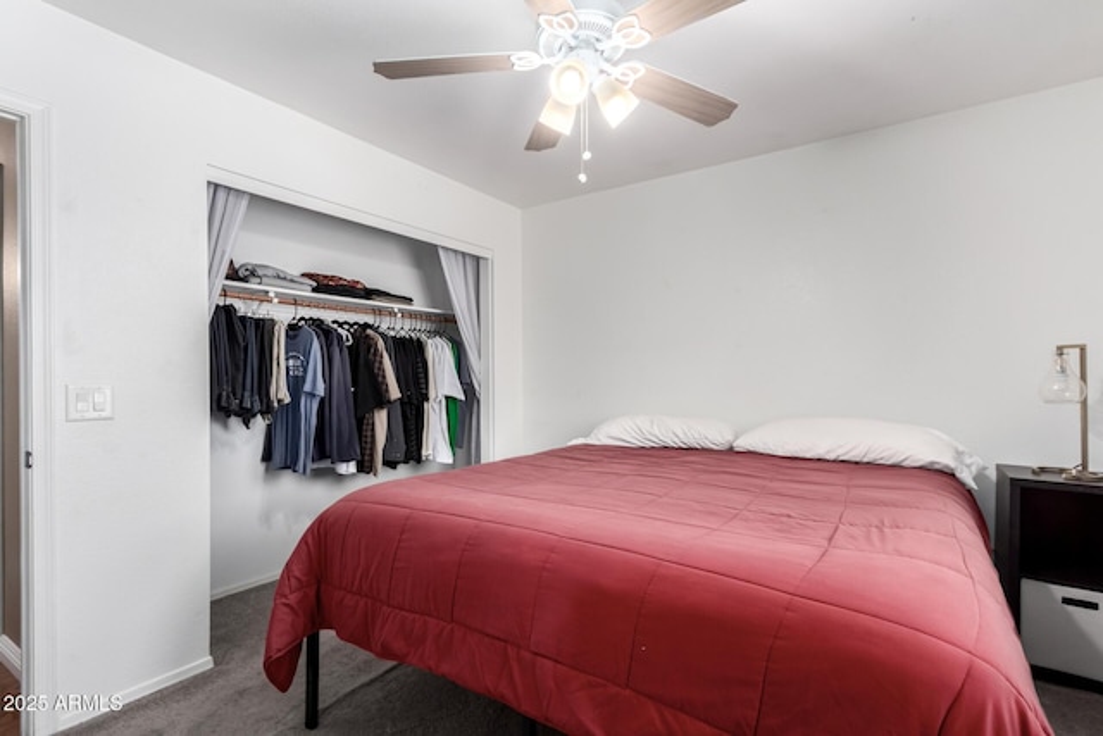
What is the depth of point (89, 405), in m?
1.881
